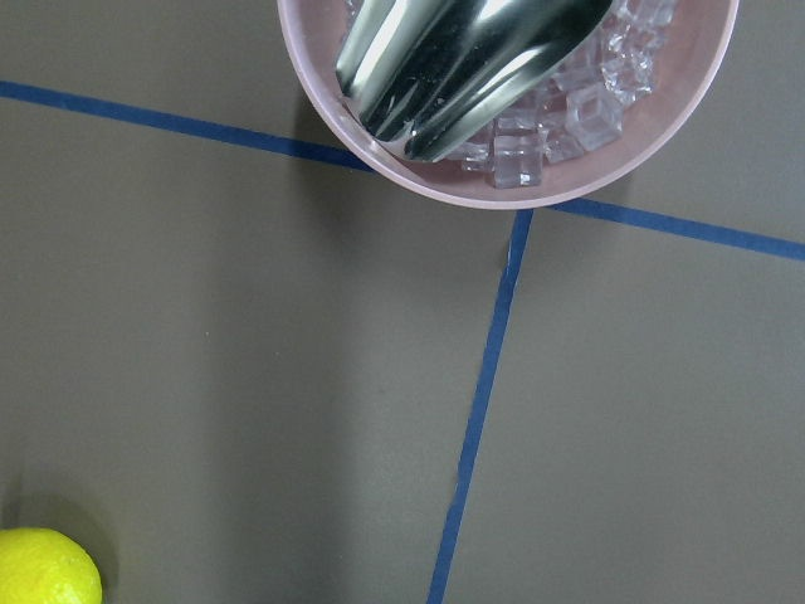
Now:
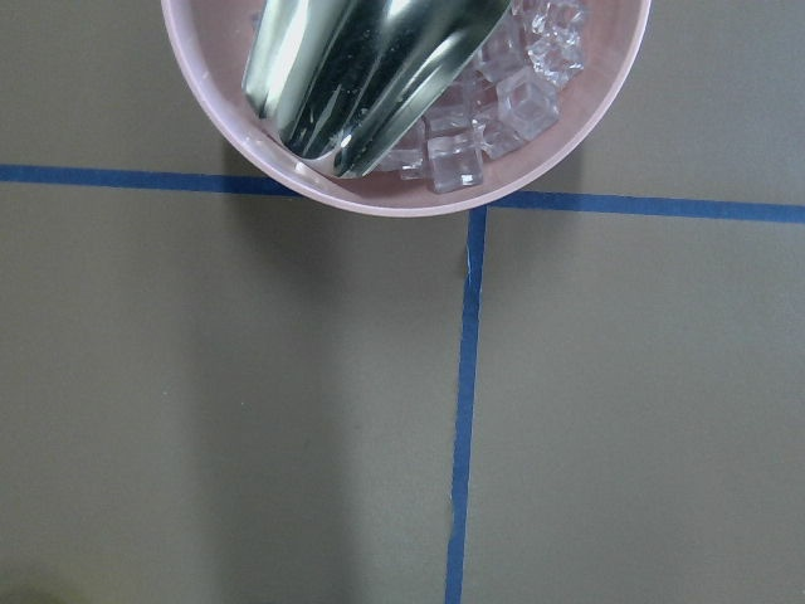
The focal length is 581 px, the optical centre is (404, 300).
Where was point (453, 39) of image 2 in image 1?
[536, 50]
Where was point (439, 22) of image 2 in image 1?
[525, 30]
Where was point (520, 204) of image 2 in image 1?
[566, 209]
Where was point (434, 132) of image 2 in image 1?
[501, 130]
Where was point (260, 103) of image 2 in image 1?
[347, 81]
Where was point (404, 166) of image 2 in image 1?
[468, 158]
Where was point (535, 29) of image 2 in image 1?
[611, 47]
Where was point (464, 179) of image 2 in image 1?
[522, 178]
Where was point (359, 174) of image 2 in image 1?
[428, 159]
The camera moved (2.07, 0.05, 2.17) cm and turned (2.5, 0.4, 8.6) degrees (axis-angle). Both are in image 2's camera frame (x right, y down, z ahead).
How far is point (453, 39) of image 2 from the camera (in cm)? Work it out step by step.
Match in image 1: (536, 50)
Lens distortion: small
Corrected for the turn = (536, 50) rotated by (-2.5, -0.4, -8.6) degrees = (493, 64)
Shift in x = 493 - 453 = 40 px
Pixels from centre = 493 - 404 = 89 px
Depth = (focal length * move right - pixels from centre * move ahead) / shift = (581 * 2.07 - 89 * 2.17) / 40 = (1202.67 - 193.13) / 40 = 1009.54 / 40 = 25.2 cm
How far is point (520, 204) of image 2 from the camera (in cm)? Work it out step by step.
Match in image 1: (566, 209)
Lens distortion: small
Corrected for the turn = (566, 209) rotated by (-2.5, -0.4, -8.6) degrees = (547, 212)
Shift in x = 547 - 520 = 27 px
Pixels from centre = 547 - 404 = 143 px
Depth = (focal length * move right - pixels from centre * move ahead) / shift = (581 * 2.07 - 143 * 2.17) / 27 = (1202.67 - 310.31) / 27 = 892.36 / 27 = 33.1 cm
